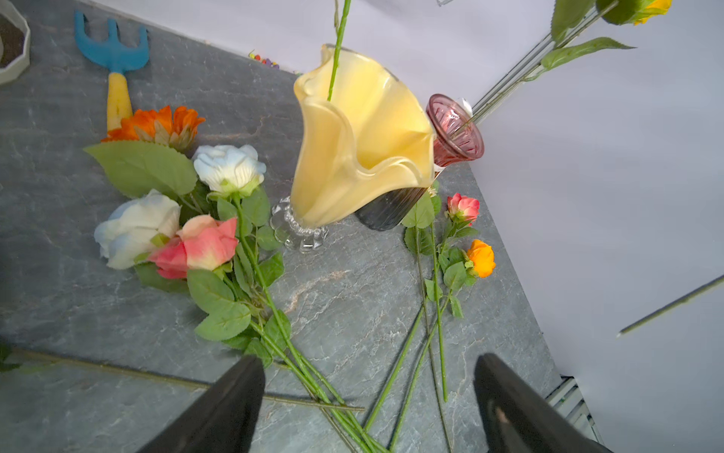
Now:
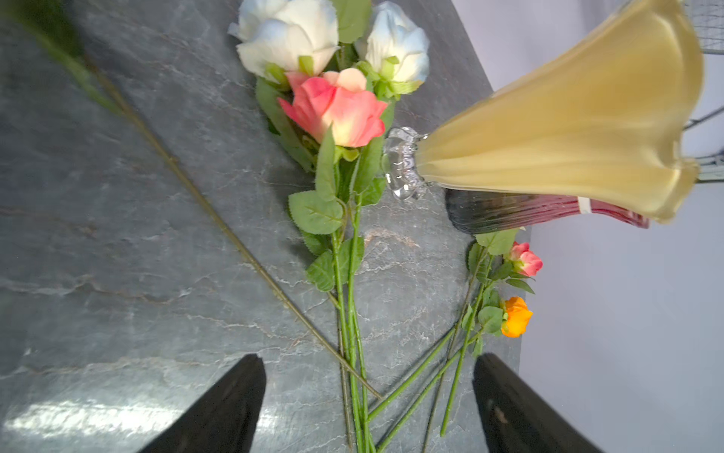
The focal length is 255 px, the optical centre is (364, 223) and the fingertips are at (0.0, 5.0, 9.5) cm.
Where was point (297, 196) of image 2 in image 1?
[203, 323]
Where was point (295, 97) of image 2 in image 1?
[161, 266]
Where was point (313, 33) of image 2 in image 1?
[149, 221]
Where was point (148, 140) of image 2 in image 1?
[80, 365]
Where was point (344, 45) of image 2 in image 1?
[190, 191]
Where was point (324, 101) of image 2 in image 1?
[181, 255]
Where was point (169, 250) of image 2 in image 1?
[133, 420]
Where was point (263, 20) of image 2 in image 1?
[114, 238]
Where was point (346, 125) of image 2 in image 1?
[209, 255]
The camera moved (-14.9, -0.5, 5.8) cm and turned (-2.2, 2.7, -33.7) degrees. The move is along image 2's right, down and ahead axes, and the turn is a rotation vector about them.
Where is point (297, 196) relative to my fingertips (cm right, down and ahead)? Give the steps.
Same point in image 1: (203, 323)
Lens distortion: small
With the camera's turn undone = (203, 323) rotated by (2.2, -2.7, 33.7) degrees = (160, 204)
Disparity in x = 160 - 297 = -137 px
Pixels from centre = 160 - 364 = -204 px
Depth = (focal length · move right - pixels from centre · move ahead) / disparity = (255 · (-14.9) - (-204) · 5.8) / (-137) = (-3799.5 - (-1183.2)) / (-137) = -2616.3 / (-137) = 19.1 cm
Right of the camera = (x - centre x) · depth / focal length = (297 - 364) · 19.1 / 255 = -5.0 cm
Down from the camera = (y - centre y) · depth / focal length = (196 - 223) · 19.1 / 255 = -2.0 cm
Offset = (right, down, depth) - fingertips = (-5.0, -2.0, 19.1) - (0.0, 5.0, 9.5) = (-5.0, -7.0, 9.6) cm
Between the fingers? no
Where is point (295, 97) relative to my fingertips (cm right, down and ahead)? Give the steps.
Same point in image 1: (161, 266)
Lens distortion: small
With the camera's turn undone = (161, 266) rotated by (2.2, -2.7, 33.7) degrees = (154, 130)
Disparity in x = 154 - 295 = -141 px
Pixels from centre = 154 - 364 = -210 px
Depth = (focal length · move right - pixels from centre · move ahead) / disparity = (255 · (-14.9) - (-210) · 5.8) / (-141) = (-3799.5 - (-1218)) / (-141) = -2581.5 / (-141) = 18.3 cm
Right of the camera ≈ -5.0 cm
Down from the camera ≈ -8.4 cm
Offset = (right, down, depth) - fingertips = (-5.0, -8.4, 18.3) - (0.0, 5.0, 9.5) = (-5.0, -13.4, 8.8) cm
Between the fingers? no
